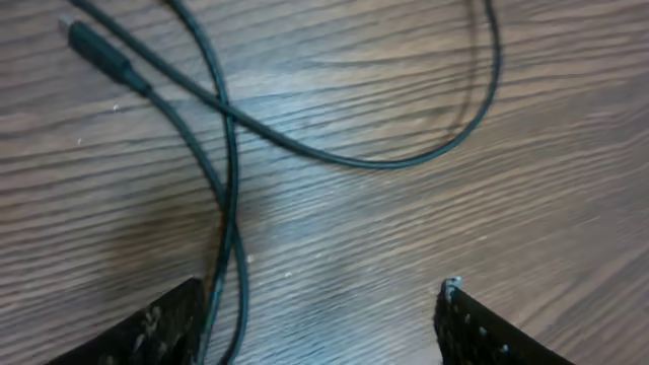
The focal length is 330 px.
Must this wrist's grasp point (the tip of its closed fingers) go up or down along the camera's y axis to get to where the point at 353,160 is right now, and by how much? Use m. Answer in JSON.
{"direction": "up", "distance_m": 0.045}

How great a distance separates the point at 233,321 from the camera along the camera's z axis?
0.151 meters

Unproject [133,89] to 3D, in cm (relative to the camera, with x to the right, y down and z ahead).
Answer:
(-8.4, -4.1, 14.3)

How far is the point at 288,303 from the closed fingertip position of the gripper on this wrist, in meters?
0.069

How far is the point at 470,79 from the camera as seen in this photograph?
187mm

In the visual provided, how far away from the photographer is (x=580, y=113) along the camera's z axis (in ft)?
0.684

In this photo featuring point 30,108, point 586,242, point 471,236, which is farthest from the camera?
point 586,242

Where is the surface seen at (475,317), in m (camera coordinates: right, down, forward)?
(0.034, 0.030, 0.073)

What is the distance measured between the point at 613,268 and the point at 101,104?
305 mm

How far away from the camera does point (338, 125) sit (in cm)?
16.6

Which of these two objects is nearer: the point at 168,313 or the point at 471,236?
the point at 168,313

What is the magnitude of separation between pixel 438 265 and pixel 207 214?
0.123m

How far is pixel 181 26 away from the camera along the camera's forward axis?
0.148 meters

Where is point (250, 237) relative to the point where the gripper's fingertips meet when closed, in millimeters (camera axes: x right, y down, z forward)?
(-34, -8, 59)

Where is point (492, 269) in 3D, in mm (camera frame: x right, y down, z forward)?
(96, 49, 188)

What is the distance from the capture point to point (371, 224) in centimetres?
17.0

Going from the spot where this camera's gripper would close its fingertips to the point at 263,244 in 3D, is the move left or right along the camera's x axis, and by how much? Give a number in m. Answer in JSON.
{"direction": "left", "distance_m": 0.028}

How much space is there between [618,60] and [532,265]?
151mm

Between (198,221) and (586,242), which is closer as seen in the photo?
(198,221)

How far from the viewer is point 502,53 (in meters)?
0.194

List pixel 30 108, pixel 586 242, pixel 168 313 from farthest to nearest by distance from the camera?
pixel 586 242 → pixel 30 108 → pixel 168 313

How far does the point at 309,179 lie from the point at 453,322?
95mm

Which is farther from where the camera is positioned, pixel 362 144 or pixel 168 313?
pixel 362 144

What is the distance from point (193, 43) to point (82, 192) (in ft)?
0.264

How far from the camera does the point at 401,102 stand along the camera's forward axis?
176 millimetres

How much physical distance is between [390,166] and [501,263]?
8.9cm

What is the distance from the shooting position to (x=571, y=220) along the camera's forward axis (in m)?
0.204
